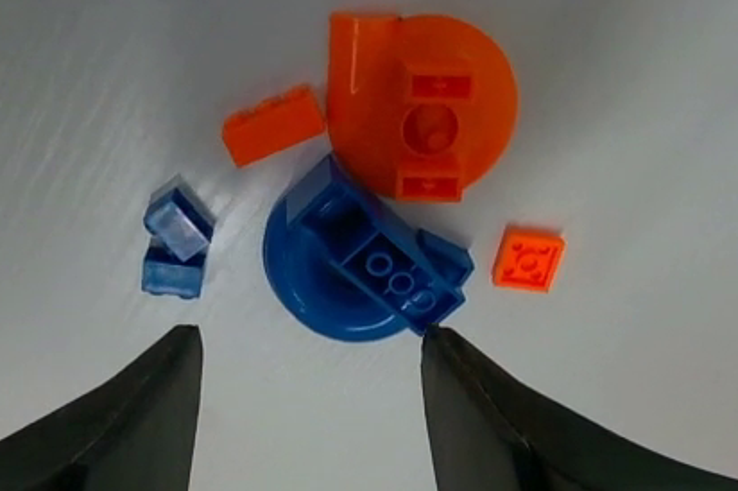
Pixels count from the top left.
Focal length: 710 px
Q: Nudging the small blue plastic brick at (176, 223) so it sits nearer the image's vertical centre line means moving it which way, right or left?
[A] left
[B] right
A: [B]
Q: Would a photo of the round orange dish at (423, 88) taken from the same distance as one of the small blue plastic brick at (176, 223) show it smaller?
[A] yes
[B] no
A: [B]
Q: To describe the small blue plastic brick at (176, 223) compared to the round orange dish at (423, 88) in real life, which word is accurate, bigger or smaller?
[A] smaller
[B] bigger
A: [A]
